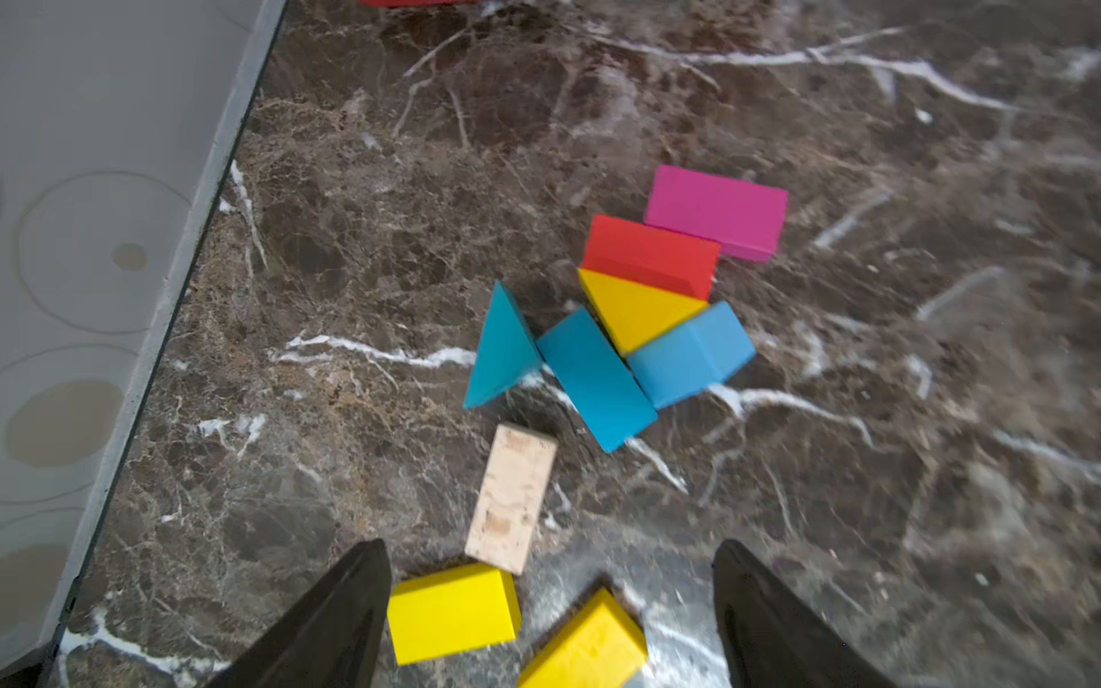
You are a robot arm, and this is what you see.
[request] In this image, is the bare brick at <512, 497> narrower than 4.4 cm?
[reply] yes
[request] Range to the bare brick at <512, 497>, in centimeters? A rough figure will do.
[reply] 18 cm
